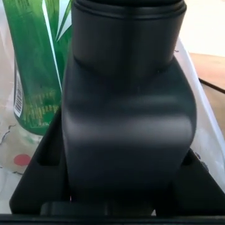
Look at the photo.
<question>What's the z-distance of the spot at pixel column 190, row 18 from the camera (mm)? A rough figure will do.</question>
<answer>Its depth is about 425 mm.</answer>
<question>Let me know the depth of the spot at pixel column 209, row 69. Report lengths in mm. A rough figure will do.</question>
<answer>Estimated at 373 mm.</answer>
<question>Roughly how far is the spot at pixel column 190, row 18 from the spot at pixel column 203, row 131 in the actual scene (mm)? A rough figure will do.</question>
<answer>~346 mm</answer>
<question>Can you see whether the spot at pixel column 218, row 103 or the spot at pixel column 200, row 19 is farther from the camera?</question>
<answer>Probably the spot at pixel column 200, row 19.</answer>
